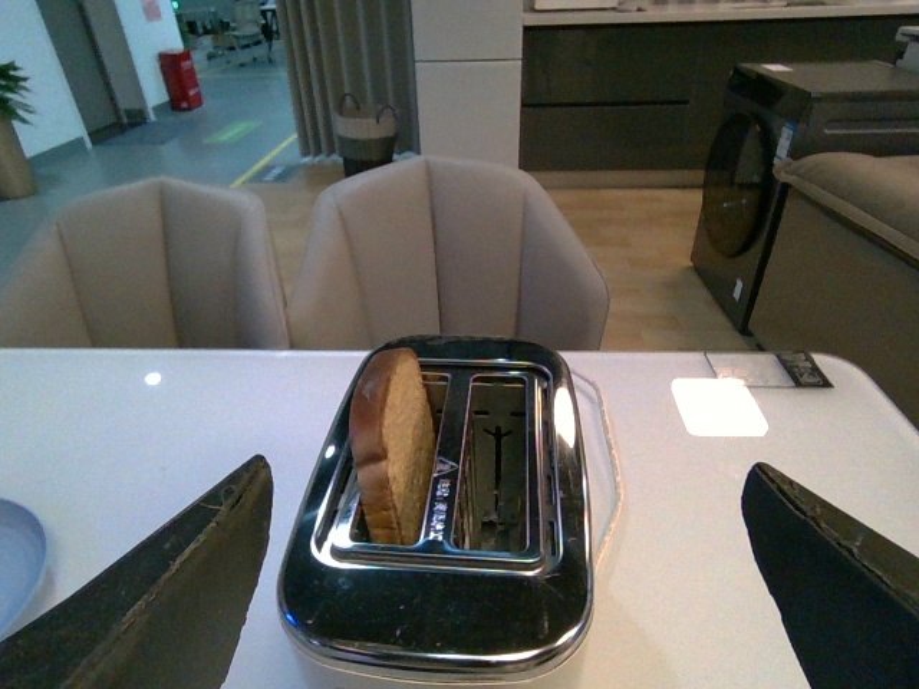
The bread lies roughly 8.1 inches from the fingertips.
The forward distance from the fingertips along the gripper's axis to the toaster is 3.3 inches.
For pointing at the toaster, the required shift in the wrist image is down.
